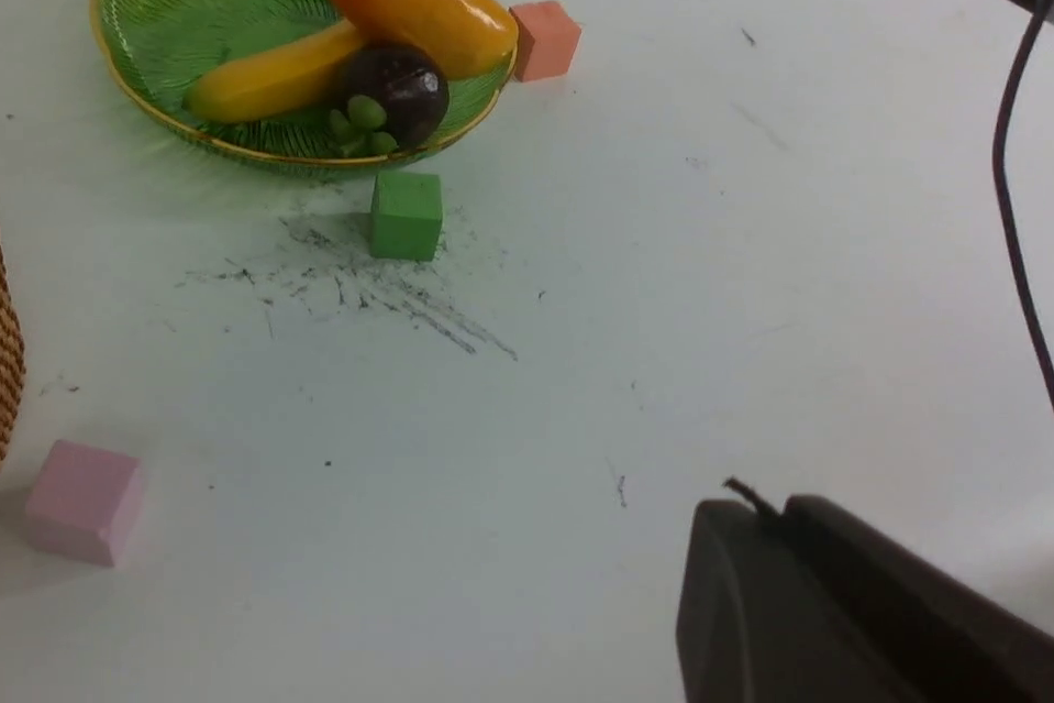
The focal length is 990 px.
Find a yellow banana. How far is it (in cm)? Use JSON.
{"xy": [274, 83], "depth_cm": 53.8}
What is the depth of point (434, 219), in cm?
50.0
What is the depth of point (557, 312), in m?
0.523
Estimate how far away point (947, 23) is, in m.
0.755
